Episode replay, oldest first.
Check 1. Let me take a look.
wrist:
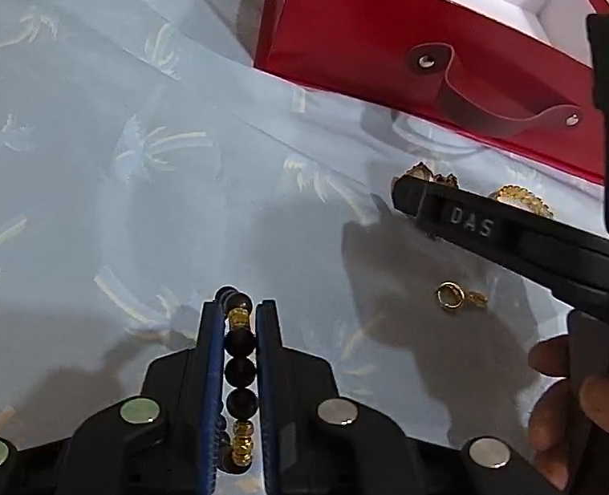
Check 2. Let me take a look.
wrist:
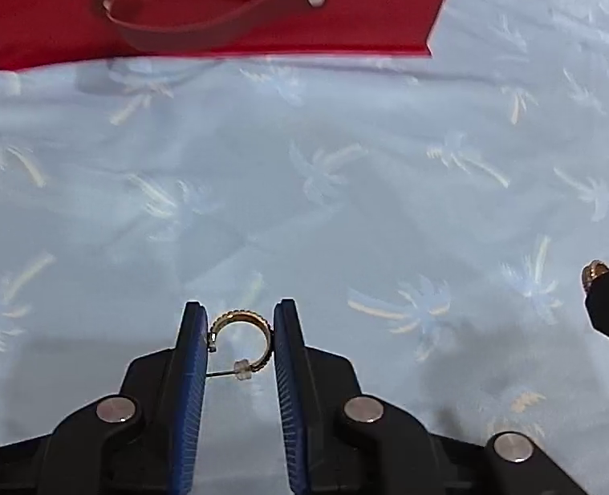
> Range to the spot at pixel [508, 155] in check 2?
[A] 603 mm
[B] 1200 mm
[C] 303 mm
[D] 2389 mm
[C] 303 mm
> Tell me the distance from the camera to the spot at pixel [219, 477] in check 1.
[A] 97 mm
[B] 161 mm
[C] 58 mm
[B] 161 mm
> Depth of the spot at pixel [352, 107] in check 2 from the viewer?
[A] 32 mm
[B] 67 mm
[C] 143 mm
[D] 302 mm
[D] 302 mm
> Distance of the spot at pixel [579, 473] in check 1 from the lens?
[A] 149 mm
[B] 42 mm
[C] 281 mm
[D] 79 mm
[A] 149 mm
